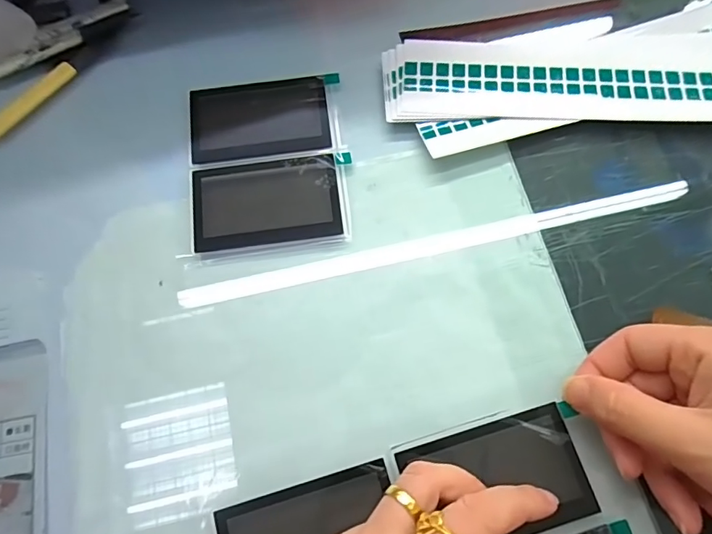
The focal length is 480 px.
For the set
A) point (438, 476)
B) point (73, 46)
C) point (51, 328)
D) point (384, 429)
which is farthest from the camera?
point (73, 46)

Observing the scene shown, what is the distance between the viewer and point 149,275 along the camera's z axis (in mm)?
272

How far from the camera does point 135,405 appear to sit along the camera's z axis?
251 mm

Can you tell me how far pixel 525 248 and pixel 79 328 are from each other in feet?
0.836

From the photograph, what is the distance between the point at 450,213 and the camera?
0.280 m

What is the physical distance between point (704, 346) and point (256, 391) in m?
0.202

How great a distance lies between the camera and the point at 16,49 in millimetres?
309

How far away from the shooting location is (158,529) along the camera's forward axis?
23.6cm

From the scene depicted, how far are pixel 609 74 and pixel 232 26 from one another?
0.830 feet

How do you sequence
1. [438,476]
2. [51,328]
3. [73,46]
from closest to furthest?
[438,476]
[51,328]
[73,46]

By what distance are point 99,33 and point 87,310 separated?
193 millimetres

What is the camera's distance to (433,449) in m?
0.237

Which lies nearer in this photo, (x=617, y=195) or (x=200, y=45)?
(x=617, y=195)

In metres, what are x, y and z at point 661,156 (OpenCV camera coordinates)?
(0.180, -0.065, 0.281)

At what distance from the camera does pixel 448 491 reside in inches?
7.98

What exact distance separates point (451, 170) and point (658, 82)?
13.9 cm

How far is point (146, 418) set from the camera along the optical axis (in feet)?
0.816

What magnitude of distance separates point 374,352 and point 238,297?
0.082m

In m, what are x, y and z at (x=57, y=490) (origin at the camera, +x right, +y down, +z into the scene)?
(-0.148, 0.111, 0.236)

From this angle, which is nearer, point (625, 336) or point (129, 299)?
point (625, 336)

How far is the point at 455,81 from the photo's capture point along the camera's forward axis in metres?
0.300

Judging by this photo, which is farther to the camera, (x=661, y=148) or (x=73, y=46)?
(x=73, y=46)

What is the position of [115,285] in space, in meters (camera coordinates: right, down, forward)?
(-0.138, 0.011, 0.273)
